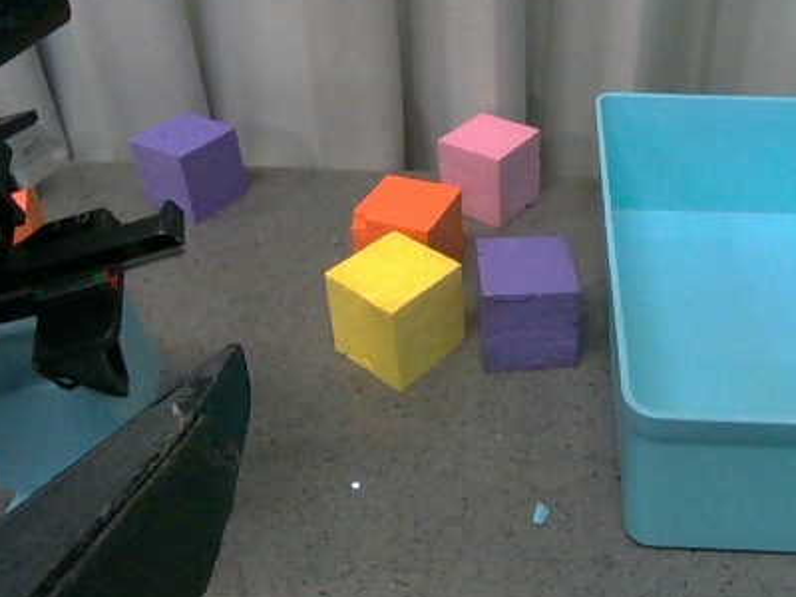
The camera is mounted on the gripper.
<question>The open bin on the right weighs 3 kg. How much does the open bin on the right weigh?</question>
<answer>3 kg</answer>
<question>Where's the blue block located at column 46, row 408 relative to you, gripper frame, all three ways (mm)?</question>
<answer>left: 180, then down: 154, then forward: 142</answer>
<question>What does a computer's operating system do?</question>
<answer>It manages the computer's hardware and lets other programs run.</answer>
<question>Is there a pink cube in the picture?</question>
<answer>Yes, there is.</answer>
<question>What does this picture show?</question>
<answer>Several coloured cubes sit on a grey speckled surface in front of a pale curtain, with dark gripper parts on the left and an open bin on the right.</answer>
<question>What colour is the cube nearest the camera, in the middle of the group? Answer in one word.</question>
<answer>Yellow</answer>
